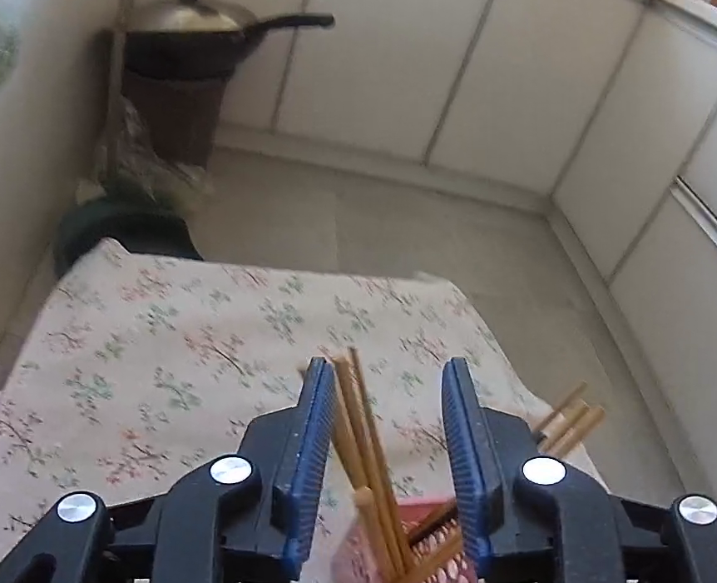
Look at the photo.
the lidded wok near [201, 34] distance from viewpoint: 73.3 cm
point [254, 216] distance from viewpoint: 109.2 cm
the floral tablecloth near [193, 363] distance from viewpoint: 46.3 cm
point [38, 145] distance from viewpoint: 68.8 cm
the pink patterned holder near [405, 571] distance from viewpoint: 32.1 cm
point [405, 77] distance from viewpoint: 112.6 cm
